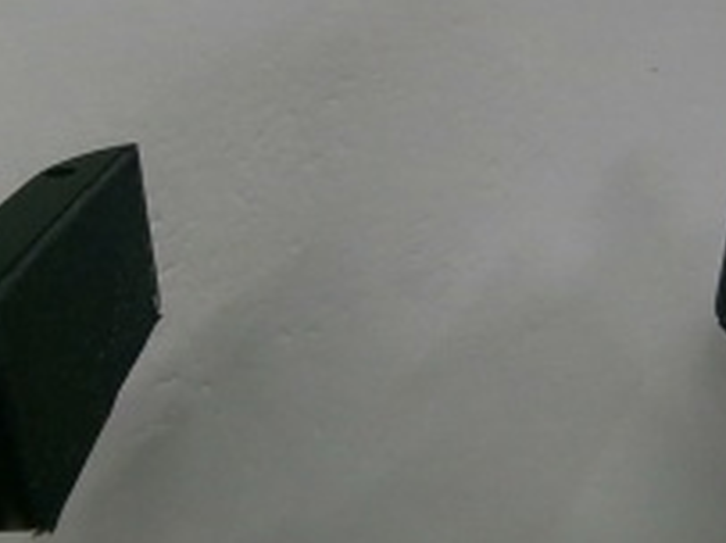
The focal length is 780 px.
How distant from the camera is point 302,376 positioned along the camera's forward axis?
0.118 meters

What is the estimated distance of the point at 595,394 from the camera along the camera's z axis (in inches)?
4.47

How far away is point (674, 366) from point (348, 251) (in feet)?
0.171

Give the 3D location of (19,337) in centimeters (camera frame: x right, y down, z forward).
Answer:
(-3.2, 0.6, 7.3)

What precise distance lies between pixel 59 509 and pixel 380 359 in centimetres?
5.1

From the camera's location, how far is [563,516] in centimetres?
10.8

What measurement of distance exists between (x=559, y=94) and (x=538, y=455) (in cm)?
6.2

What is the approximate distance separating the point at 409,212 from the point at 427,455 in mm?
38

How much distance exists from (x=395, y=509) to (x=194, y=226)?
55mm

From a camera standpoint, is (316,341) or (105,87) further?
(105,87)

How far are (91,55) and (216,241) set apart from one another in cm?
4.7

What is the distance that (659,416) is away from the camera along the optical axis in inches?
4.40

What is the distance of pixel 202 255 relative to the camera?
0.126 m

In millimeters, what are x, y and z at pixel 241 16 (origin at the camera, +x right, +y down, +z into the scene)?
(-23, -48, 144)

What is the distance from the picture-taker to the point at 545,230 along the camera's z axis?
0.123m

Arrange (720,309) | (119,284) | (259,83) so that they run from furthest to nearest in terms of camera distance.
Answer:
(259,83) → (720,309) → (119,284)

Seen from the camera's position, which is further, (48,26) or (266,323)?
(48,26)

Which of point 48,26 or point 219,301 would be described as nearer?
point 219,301

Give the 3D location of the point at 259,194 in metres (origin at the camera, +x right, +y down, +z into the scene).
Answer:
(-0.017, -0.013, 0.129)

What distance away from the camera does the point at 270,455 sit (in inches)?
4.48

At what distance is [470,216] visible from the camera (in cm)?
12.5

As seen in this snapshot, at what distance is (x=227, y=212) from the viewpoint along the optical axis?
5.06 inches

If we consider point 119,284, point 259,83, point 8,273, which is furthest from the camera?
point 259,83
